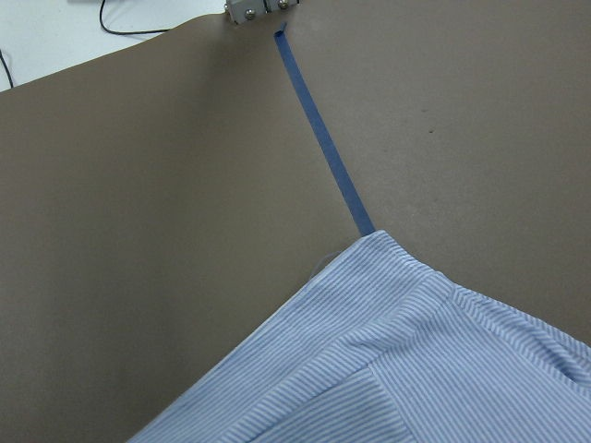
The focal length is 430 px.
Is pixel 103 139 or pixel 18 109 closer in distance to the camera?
pixel 103 139

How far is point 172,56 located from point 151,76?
0.028 meters

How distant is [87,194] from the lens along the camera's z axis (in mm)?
334

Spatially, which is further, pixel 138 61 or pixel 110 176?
pixel 138 61

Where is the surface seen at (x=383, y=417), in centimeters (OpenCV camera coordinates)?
(4.4, 9.9, 21.5)

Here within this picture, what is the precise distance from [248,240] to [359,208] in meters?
0.079

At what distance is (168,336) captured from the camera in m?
0.267

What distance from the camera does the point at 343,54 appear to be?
366mm

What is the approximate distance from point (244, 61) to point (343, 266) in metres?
0.221

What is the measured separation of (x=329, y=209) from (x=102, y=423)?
0.189 meters

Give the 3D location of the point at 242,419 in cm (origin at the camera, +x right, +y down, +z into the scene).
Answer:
(-2.8, 10.3, 21.9)

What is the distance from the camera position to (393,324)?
22.8 centimetres

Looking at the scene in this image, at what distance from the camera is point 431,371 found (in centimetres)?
22.3

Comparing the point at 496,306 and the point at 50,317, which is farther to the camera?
the point at 50,317

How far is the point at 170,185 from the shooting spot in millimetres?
326

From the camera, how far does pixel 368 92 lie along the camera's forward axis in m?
0.341

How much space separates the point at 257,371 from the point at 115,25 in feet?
1.911

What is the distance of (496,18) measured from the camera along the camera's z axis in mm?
359

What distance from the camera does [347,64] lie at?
36.0 cm

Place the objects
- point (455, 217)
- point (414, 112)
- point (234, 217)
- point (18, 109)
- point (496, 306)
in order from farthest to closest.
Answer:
point (18, 109) → point (414, 112) → point (234, 217) → point (455, 217) → point (496, 306)

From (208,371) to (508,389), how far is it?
16.3 centimetres

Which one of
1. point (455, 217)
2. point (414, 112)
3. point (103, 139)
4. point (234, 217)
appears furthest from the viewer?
point (103, 139)

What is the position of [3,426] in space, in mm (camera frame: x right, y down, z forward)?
(-176, 124, 255)
